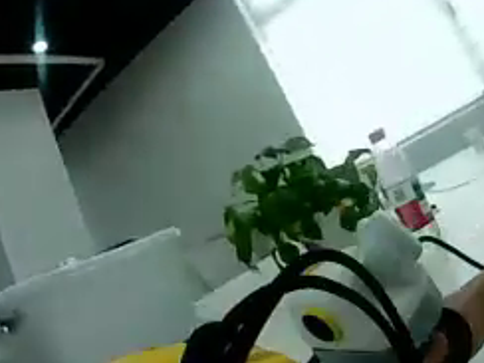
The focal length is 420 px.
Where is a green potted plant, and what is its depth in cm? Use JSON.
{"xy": [290, 193], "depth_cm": 96.1}
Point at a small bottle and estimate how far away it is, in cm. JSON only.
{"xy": [395, 181], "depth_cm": 67.1}
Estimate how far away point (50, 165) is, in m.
3.164
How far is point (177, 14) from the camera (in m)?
3.317
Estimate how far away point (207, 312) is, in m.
1.087
